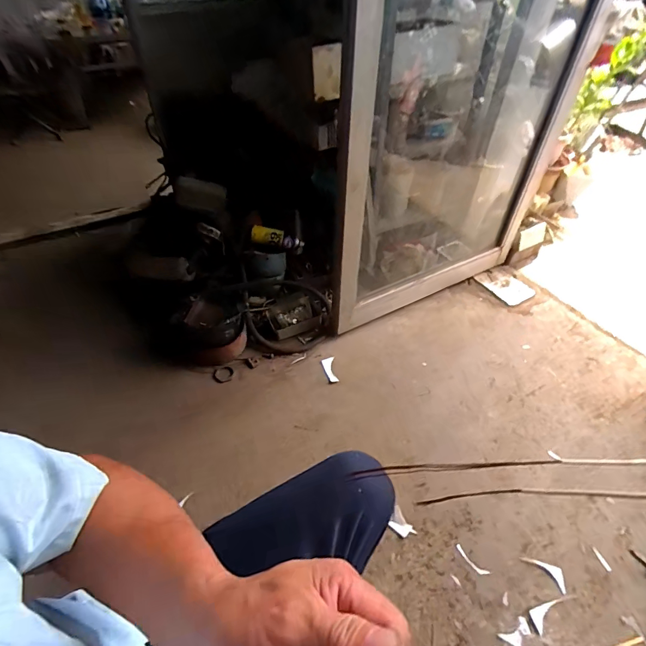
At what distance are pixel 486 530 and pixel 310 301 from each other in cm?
81.1

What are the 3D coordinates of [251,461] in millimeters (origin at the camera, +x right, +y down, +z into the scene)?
(-182, 356, 1007)

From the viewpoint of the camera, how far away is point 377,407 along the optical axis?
1.12 m

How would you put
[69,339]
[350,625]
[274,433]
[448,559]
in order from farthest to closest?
[69,339], [274,433], [448,559], [350,625]

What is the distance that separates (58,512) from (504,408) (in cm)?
108.1

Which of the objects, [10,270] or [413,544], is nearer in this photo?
[413,544]

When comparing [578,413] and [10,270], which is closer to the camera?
[578,413]

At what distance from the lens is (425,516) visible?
0.90 m

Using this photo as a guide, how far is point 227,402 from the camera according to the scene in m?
1.15

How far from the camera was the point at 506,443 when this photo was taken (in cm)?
103.1

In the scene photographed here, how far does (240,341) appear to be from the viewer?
118.5cm

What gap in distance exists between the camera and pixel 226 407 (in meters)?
1.13

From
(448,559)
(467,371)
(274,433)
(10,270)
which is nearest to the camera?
(448,559)

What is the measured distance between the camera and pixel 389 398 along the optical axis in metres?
1.13

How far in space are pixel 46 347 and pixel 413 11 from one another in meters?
1.56

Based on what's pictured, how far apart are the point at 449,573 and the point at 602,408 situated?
0.65 meters

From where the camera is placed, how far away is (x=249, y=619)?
0.20 meters

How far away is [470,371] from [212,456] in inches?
30.64

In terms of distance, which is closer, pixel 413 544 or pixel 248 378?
pixel 413 544

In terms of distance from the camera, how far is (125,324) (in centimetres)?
131.4

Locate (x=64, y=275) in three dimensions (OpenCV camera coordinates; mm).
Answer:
(-1003, -183, 1524)

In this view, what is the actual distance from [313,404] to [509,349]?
65.6cm

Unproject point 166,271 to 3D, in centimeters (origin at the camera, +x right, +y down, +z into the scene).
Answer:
(-54.4, -17.9, 136.3)
